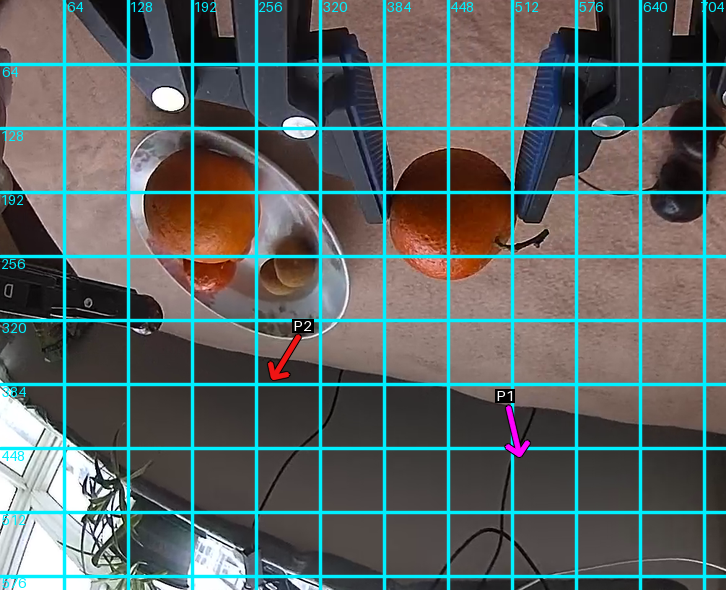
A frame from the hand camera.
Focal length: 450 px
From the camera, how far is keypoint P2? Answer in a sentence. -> I'd estimate 23.6 inches.
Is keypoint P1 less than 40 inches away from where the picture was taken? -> Yes.
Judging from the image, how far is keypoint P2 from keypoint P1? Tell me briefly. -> 13.4 inches or so.
